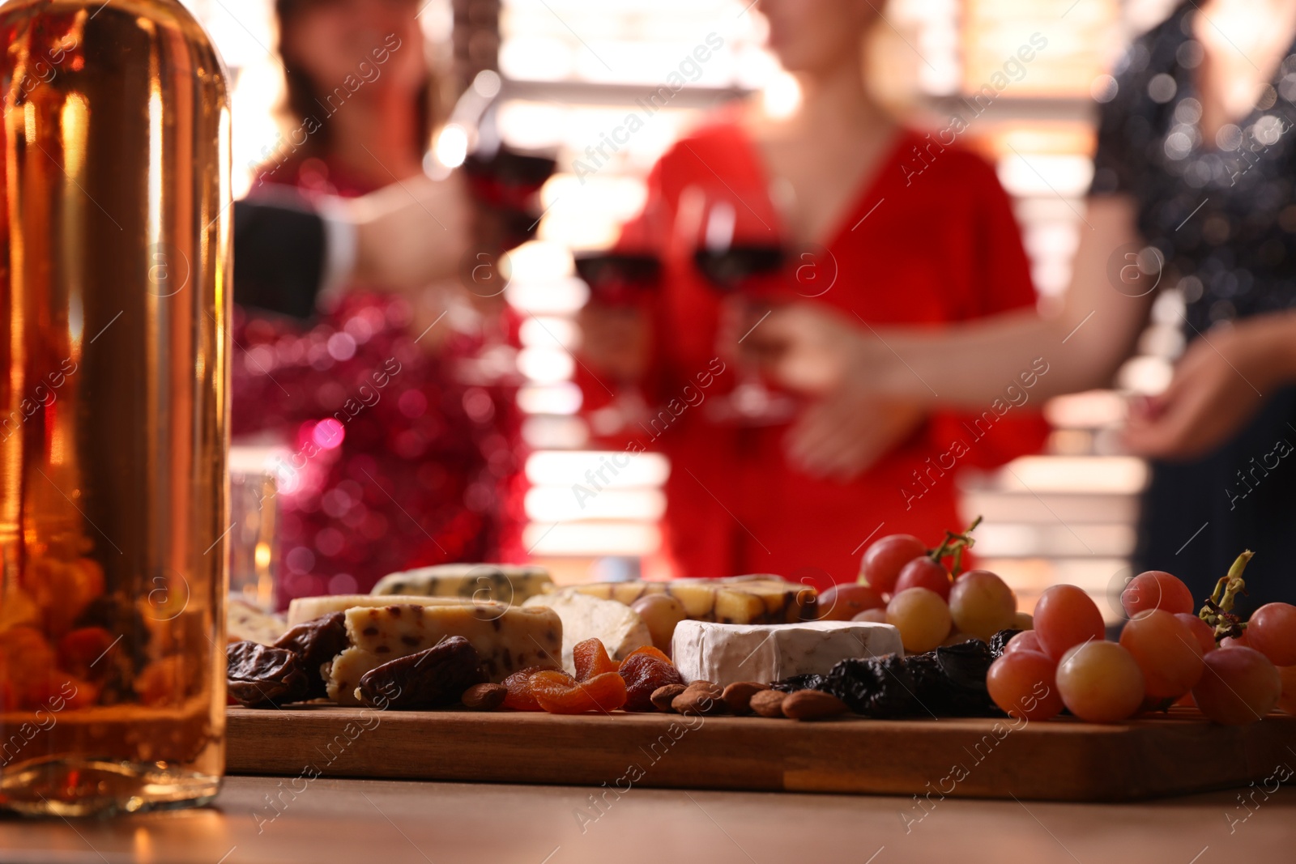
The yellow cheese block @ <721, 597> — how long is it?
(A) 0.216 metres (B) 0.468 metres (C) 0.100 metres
(C)
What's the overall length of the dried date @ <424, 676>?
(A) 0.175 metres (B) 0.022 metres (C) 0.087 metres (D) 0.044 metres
(D)
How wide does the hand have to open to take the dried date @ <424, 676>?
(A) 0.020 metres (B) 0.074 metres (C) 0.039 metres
(A)
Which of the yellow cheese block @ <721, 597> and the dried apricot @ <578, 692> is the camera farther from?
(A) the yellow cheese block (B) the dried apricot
(A)
